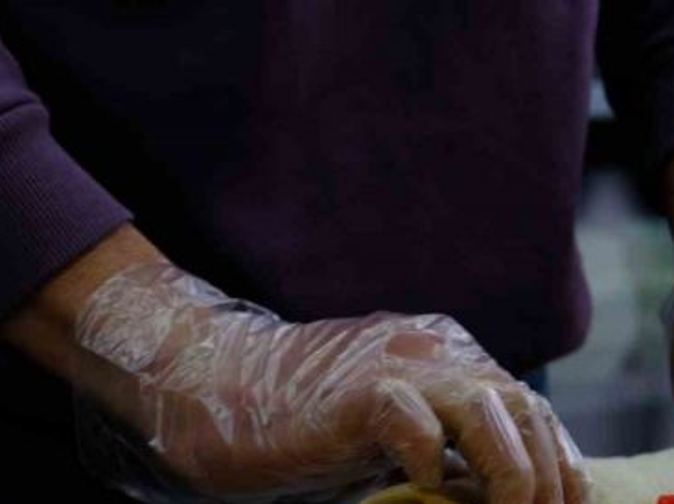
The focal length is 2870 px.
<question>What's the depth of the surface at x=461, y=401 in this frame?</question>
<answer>The depth is 99.5 cm.</answer>
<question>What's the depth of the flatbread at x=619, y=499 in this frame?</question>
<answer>The depth is 105.2 cm.</answer>
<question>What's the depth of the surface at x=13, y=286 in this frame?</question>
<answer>The depth is 105.3 cm.</answer>
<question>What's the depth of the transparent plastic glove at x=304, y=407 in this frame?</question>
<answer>The depth is 100.4 cm.</answer>
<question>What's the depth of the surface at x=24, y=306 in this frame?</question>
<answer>The depth is 105.8 cm.</answer>
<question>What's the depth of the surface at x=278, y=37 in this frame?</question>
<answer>The depth is 111.3 cm.</answer>
